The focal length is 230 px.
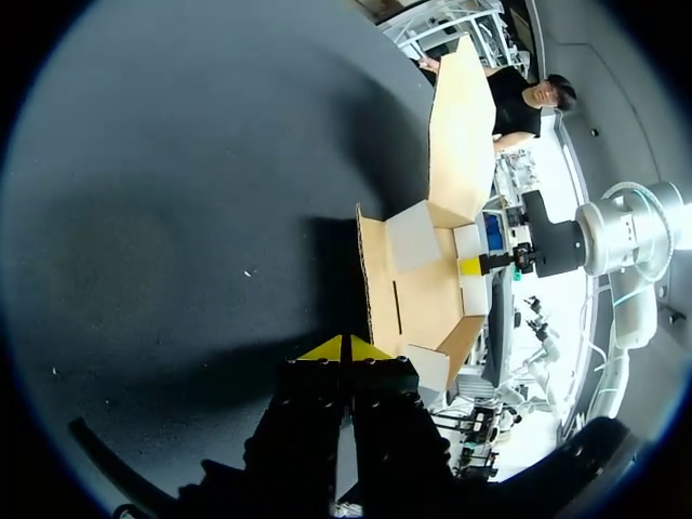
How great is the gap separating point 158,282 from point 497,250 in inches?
182.59

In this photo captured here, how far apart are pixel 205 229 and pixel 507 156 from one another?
5270 mm

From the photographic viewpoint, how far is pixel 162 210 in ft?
0.22

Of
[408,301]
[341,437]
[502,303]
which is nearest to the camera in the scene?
[341,437]

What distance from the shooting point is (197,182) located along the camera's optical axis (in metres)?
0.08

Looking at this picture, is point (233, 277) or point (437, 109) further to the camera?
point (437, 109)

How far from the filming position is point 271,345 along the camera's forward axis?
0.310 feet

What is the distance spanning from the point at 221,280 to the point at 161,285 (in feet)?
0.09

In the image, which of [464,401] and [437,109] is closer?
[437,109]

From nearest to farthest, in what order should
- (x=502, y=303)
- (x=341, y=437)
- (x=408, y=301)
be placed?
(x=341, y=437), (x=408, y=301), (x=502, y=303)

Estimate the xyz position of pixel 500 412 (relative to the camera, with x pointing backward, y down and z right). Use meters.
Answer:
(-1.328, 1.421, 1.362)

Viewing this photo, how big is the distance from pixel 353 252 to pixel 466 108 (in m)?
0.16

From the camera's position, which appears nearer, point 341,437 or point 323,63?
point 341,437

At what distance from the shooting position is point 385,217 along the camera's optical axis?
0.18 meters

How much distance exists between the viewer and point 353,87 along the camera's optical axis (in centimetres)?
17.7

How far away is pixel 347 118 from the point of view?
0.16m

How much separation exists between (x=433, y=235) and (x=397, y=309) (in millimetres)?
64

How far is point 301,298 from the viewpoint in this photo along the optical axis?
0.364 ft

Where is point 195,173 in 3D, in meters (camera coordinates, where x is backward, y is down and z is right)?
(-0.077, -0.034, -0.065)

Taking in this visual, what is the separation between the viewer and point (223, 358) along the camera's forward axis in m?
0.08

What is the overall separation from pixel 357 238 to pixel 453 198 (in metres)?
0.10

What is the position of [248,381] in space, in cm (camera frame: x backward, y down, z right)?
(-8.2, 5.6, -4.4)

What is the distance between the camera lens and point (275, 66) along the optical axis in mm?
111
